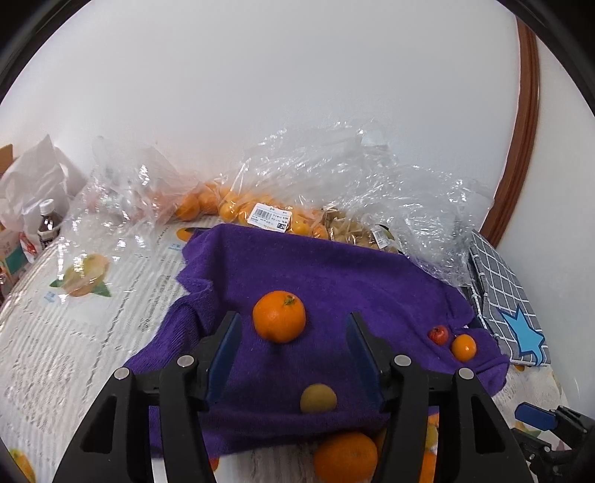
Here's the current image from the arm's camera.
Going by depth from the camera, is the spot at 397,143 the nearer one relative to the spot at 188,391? no
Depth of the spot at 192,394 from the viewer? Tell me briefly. Somewhere near 60 mm.
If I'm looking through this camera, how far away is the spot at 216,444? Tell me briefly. Roughly 94 mm.
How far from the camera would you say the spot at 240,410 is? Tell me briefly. 121 mm or so.
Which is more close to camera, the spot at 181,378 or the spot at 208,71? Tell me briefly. Going with the spot at 181,378.
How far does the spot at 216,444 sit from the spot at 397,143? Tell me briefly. Close to 522 mm.
